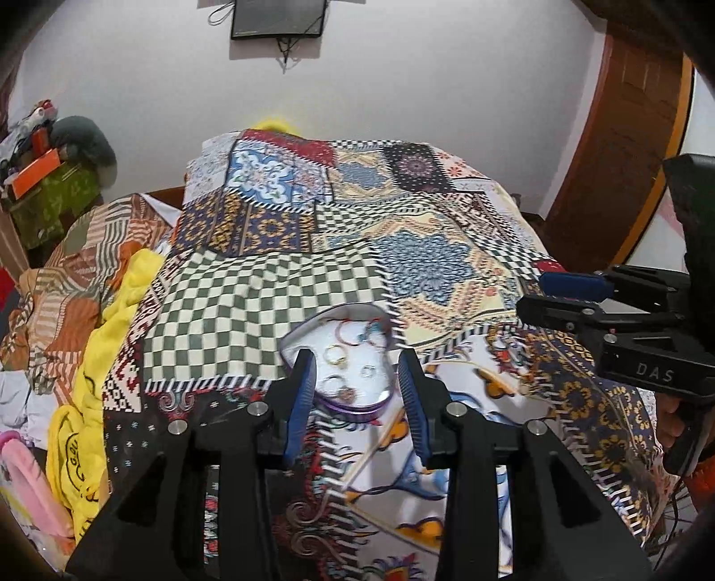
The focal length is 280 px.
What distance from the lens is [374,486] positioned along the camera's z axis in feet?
0.510

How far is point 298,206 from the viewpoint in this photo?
0.452 meters

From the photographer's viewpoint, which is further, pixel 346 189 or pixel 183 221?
pixel 346 189

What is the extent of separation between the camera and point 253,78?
900 mm

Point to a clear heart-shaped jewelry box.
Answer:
(346, 358)

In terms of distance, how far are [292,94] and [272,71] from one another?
0.516 feet

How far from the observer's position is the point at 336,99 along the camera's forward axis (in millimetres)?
1077

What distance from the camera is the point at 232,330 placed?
23.3 centimetres

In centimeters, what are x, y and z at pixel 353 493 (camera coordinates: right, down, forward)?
(-0.3, 14.3, 15.3)

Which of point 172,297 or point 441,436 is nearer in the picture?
point 441,436

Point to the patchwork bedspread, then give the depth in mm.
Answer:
[277,286], 287 mm

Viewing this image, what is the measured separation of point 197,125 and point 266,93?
1.188ft

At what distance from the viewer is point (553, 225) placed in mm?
1716

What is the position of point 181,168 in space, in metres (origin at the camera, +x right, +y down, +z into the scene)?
(-0.905, -0.612, 1.091)

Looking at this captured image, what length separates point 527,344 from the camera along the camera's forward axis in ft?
0.767

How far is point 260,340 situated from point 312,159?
491 mm

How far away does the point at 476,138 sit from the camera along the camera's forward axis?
134.6cm

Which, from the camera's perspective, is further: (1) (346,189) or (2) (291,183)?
(1) (346,189)

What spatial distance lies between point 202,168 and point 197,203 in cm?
8.7
